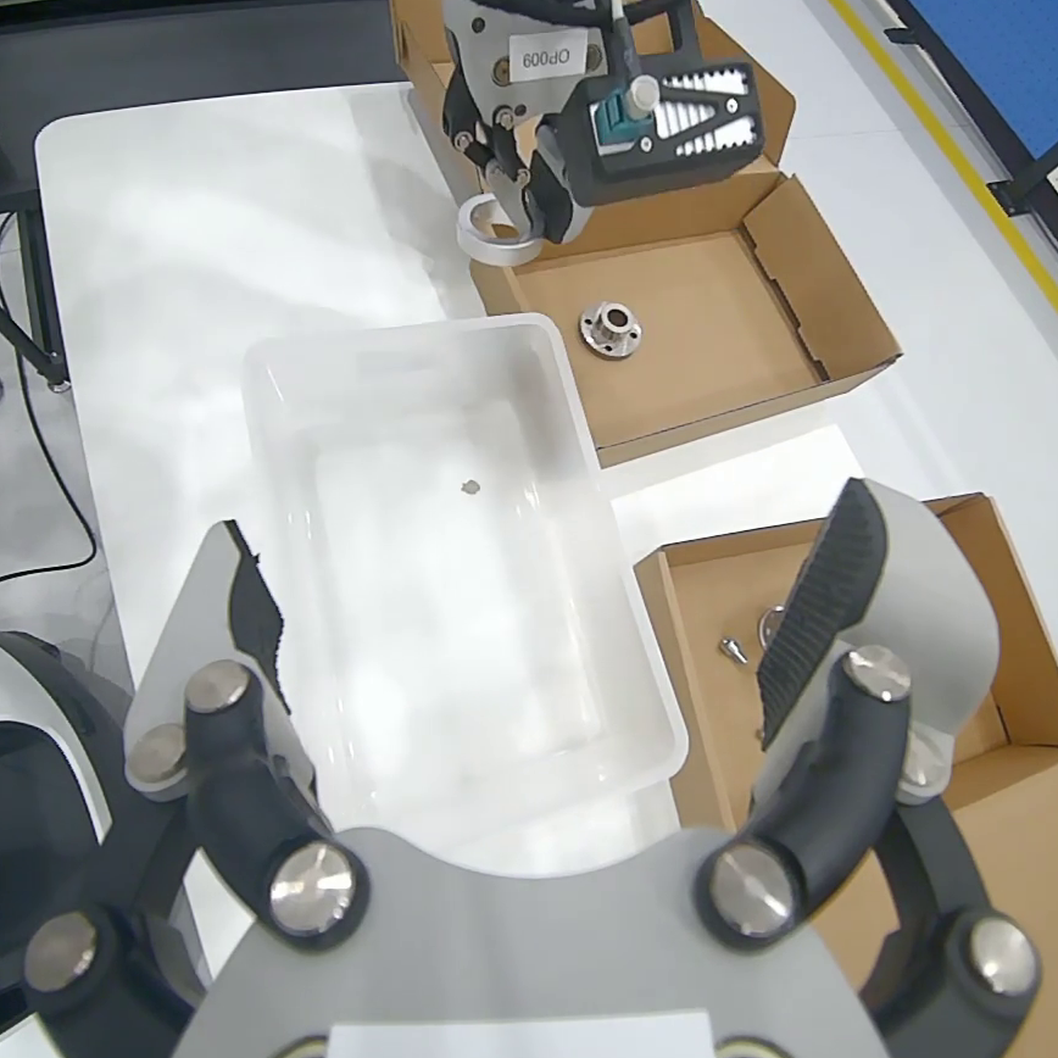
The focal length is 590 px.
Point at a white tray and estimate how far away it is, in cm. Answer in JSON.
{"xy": [472, 669], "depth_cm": 39.3}
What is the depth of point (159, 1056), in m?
0.05
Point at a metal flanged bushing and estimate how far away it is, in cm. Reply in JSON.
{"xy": [607, 326], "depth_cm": 49.4}
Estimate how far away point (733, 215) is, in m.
0.58
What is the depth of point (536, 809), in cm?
34.1
